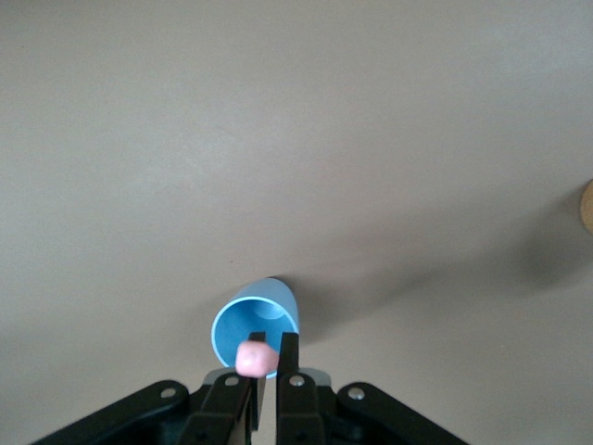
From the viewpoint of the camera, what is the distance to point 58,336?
0.439m

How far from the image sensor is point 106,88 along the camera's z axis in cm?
39.7

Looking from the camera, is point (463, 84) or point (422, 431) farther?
point (463, 84)

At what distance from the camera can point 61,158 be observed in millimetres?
410

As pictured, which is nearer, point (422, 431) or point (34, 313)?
point (422, 431)

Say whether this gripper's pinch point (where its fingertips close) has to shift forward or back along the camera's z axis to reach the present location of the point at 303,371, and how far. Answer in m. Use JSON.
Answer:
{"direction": "back", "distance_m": 0.027}

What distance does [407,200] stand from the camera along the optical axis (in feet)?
1.303

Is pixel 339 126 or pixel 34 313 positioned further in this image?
pixel 34 313

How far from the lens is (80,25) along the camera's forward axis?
39.0cm

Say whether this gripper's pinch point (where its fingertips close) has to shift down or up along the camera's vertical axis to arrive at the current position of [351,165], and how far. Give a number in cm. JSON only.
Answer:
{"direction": "up", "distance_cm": 12.4}

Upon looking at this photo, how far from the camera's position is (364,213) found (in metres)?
0.401

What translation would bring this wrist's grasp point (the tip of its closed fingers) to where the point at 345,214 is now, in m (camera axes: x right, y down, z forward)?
(0.063, -0.070, 0.239)

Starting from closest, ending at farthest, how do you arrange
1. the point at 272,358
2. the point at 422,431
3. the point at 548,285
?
the point at 422,431, the point at 272,358, the point at 548,285

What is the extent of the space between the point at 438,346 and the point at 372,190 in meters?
0.199

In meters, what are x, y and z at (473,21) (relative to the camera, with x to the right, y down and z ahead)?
(0.181, -0.211, 0.370)

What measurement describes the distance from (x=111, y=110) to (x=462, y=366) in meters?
0.500

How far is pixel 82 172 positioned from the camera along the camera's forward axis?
0.411 meters

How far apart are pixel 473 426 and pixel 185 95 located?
1.685 ft

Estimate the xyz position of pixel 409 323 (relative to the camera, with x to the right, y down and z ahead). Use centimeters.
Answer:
(12.8, 11.5, 41.5)

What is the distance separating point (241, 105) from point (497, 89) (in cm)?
27.4

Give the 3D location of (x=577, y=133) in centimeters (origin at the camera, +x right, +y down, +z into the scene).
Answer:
(29.8, -9.6, 37.9)

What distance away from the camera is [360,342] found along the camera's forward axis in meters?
0.421

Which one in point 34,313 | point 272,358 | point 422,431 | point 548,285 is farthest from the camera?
point 34,313

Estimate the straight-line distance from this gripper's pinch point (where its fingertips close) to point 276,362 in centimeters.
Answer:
2.9

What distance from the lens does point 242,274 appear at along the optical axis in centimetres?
41.7

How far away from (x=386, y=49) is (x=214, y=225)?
10.57 inches

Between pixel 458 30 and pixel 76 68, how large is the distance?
16.39 inches
